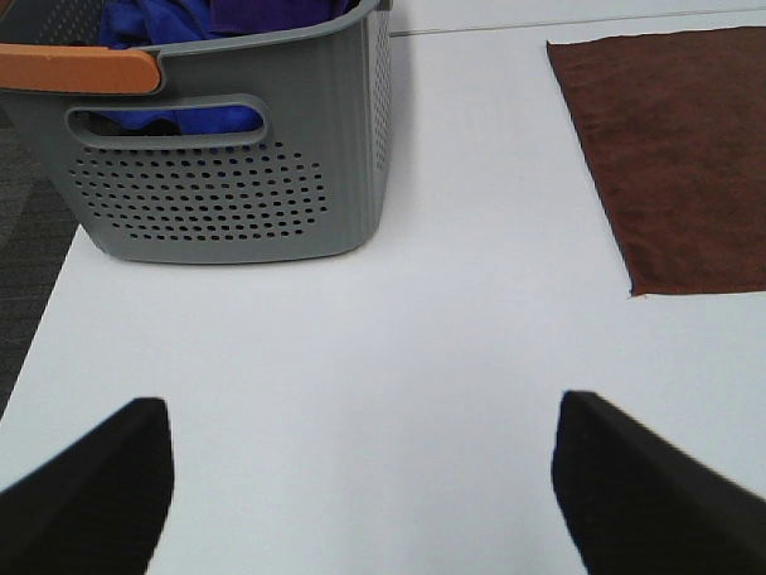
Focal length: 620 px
<question>How far into the scene is the grey basket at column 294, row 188, counting from the camera? Give it in inches. Answer in JSON.</question>
<answer>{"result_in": 16}</answer>
<question>Does the grey basket sit on the left-hand side of the gripper in this picture? Answer in JSON.</question>
<answer>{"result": true}</answer>
